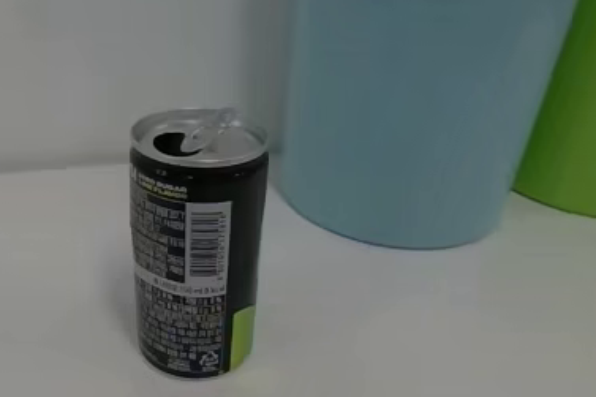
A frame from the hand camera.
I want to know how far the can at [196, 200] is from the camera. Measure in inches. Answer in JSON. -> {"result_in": 8.7}
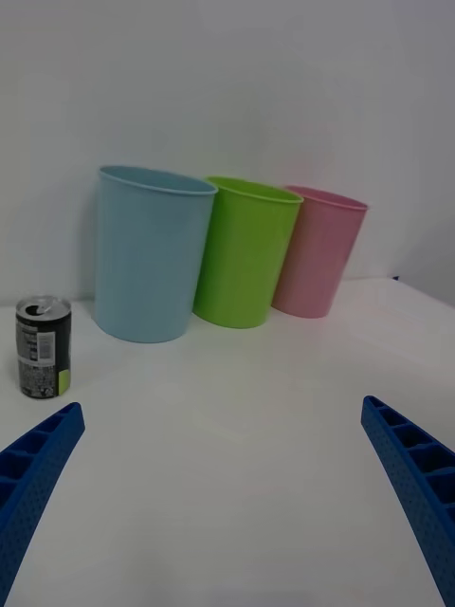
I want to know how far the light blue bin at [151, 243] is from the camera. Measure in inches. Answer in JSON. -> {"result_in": 18.8}
